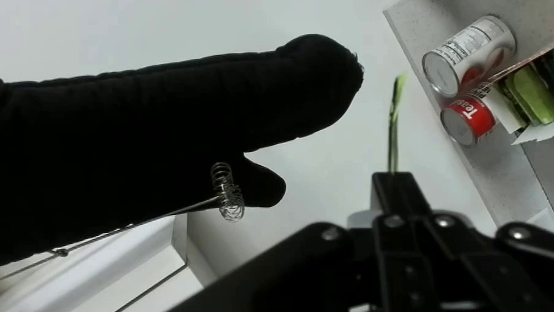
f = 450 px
* **the point at (x=299, y=259) z distance from camera:** 0.109 meters.
* **farther target (the point at (x=1, y=8), the point at (x=251, y=306)):** The point at (x=1, y=8).
* **estimated depth of the point at (x=341, y=123):** 0.697 meters.
* **the point at (x=10, y=75) camera range:** 0.604 meters.
* **estimated depth of the point at (x=65, y=51):** 0.611 meters.
* **the point at (x=231, y=253) range from camera:** 0.693 meters.
